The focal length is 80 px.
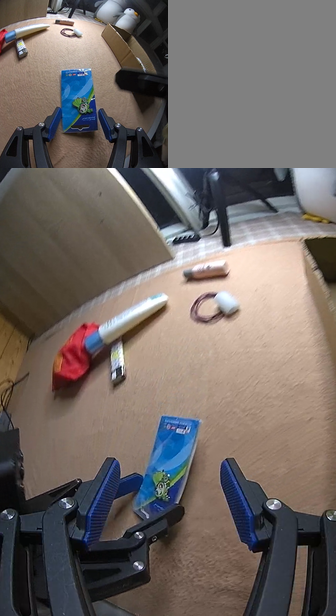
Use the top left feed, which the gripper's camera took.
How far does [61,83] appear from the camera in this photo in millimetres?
135

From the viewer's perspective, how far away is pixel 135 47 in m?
0.298

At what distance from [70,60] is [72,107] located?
0.101 m

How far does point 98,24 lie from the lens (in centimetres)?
33.7

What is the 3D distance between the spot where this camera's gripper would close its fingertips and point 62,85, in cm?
5.0

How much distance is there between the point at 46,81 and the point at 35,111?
5.6 centimetres

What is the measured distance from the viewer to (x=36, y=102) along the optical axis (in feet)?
0.366

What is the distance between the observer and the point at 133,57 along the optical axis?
174 mm

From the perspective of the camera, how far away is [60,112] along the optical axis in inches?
4.33

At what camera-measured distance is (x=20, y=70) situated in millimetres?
120

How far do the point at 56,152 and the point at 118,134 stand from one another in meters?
0.102

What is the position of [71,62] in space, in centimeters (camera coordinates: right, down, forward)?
(-2.8, -4.6, 16.7)

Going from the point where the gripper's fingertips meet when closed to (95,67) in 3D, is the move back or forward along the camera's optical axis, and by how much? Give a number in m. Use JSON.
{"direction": "forward", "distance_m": 0.057}

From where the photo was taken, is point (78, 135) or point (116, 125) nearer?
point (116, 125)

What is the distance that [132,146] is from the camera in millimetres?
54

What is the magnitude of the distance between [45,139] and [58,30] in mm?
274

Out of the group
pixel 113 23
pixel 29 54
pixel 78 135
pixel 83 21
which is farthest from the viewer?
pixel 113 23

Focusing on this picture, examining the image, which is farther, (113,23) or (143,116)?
(113,23)

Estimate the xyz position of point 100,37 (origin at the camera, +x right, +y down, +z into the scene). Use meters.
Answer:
(0.067, -0.184, 0.269)

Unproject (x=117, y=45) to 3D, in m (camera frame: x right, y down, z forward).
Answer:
(0.109, -0.123, 0.216)

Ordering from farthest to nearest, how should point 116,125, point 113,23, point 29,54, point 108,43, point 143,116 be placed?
point 113,23 → point 108,43 → point 143,116 → point 29,54 → point 116,125

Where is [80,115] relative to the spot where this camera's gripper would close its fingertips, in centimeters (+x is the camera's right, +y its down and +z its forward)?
(0.1, 0.6, -1.1)

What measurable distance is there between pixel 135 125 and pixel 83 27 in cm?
37.7

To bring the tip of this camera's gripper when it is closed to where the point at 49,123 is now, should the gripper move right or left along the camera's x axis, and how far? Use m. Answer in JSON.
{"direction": "left", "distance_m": 0.032}

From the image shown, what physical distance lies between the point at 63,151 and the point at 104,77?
17.4 centimetres

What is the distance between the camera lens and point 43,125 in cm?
6.8

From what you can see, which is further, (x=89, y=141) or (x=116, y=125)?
(x=89, y=141)
